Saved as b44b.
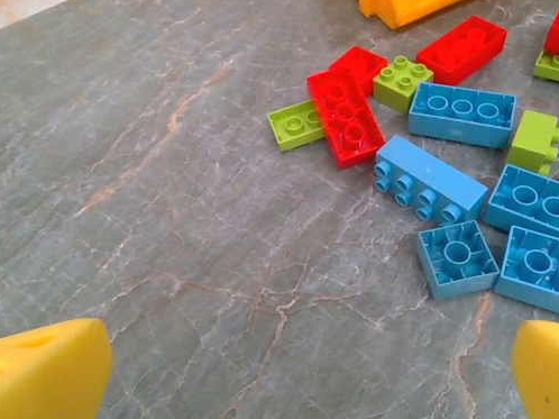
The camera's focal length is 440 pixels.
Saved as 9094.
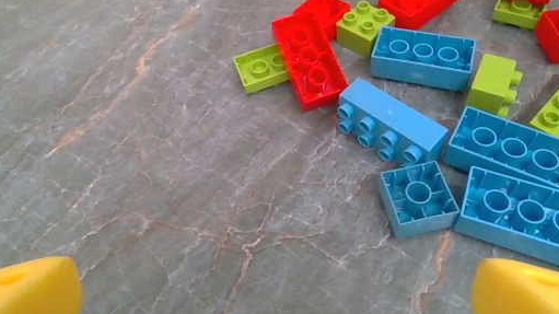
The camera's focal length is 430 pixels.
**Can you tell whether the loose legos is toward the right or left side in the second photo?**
Right.

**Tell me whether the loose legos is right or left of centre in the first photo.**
Right.

